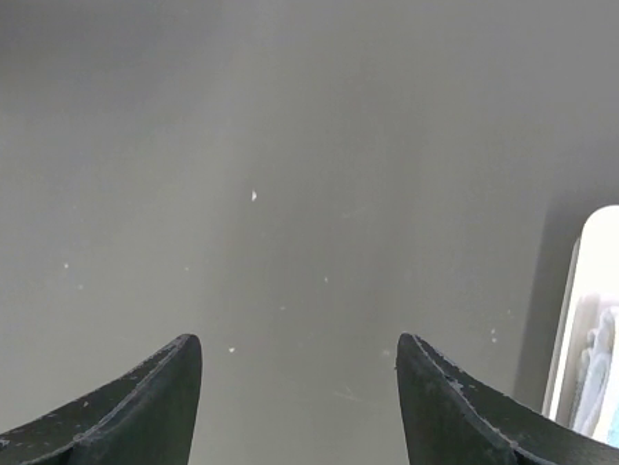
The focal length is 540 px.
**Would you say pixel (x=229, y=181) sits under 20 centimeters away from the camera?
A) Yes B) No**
B

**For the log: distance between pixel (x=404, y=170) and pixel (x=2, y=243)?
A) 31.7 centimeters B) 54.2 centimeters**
A

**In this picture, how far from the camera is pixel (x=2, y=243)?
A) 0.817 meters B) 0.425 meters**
B

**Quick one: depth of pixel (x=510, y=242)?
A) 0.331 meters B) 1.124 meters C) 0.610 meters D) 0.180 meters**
A

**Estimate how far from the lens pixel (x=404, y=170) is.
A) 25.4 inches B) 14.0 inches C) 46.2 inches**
B

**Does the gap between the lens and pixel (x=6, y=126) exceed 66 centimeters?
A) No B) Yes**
A

